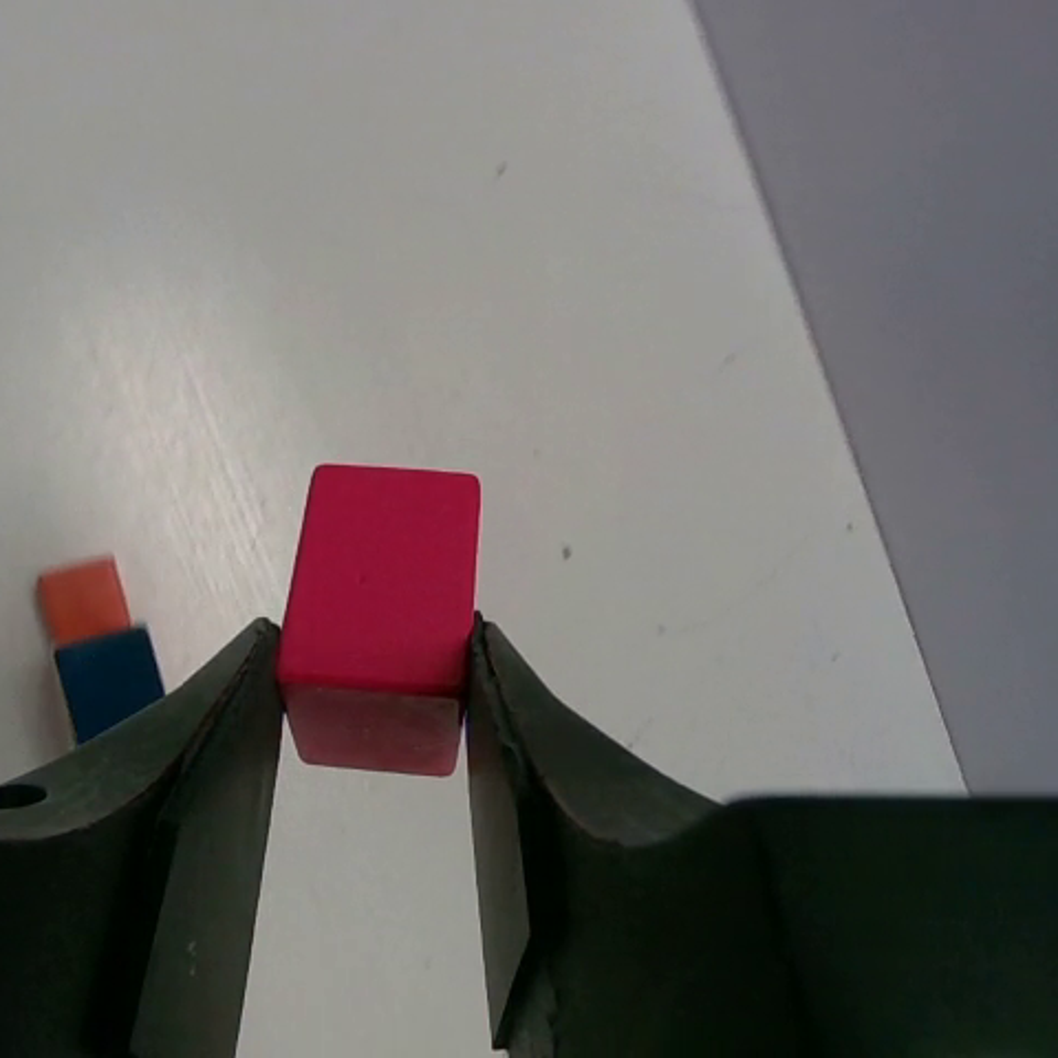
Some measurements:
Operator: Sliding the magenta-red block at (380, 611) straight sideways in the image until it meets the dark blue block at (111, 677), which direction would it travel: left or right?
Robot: left
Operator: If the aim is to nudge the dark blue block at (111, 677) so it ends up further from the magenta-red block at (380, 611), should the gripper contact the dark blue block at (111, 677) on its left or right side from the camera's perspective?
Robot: right
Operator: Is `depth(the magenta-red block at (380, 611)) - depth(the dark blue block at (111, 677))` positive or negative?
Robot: negative
